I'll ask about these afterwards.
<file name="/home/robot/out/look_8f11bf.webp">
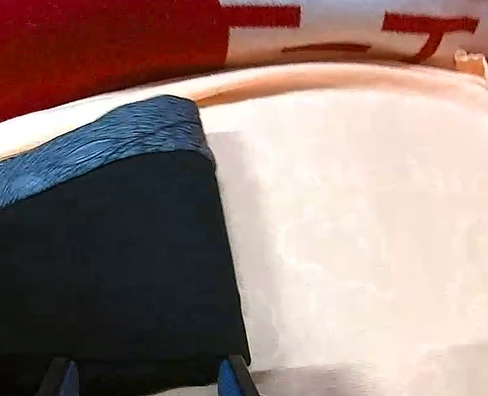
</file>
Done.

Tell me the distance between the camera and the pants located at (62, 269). Maybe 7.4 in.
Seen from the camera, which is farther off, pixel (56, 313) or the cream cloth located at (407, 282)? The cream cloth located at (407, 282) is the farther one.
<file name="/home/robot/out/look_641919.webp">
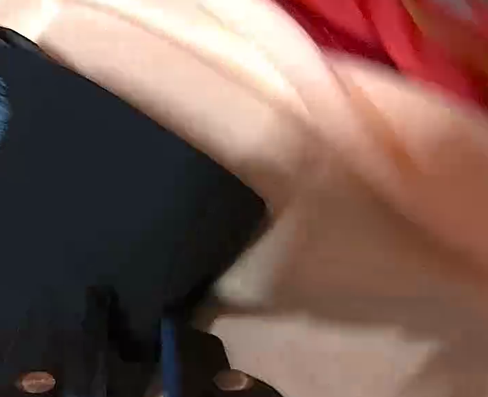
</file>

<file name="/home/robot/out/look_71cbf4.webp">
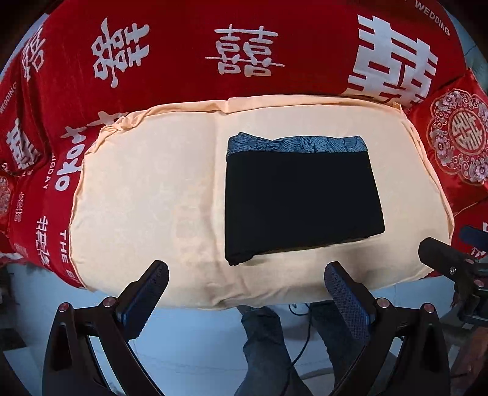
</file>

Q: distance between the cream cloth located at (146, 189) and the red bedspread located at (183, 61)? Approximately 12.9 in.
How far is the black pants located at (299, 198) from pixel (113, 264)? 17.8 in
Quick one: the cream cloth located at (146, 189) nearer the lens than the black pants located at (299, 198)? no
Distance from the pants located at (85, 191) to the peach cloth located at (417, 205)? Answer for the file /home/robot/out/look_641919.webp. The distance is about 4.8 in.
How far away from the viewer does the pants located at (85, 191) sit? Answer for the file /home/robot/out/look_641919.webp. Around 6.0 in.
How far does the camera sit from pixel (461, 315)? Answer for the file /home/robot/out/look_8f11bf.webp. Pixel (461, 315) sits about 7.6 in away.
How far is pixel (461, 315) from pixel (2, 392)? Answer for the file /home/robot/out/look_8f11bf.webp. Roughly 10.3 in.
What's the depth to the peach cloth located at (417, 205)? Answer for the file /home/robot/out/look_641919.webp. The peach cloth located at (417, 205) sits about 5.6 in away.
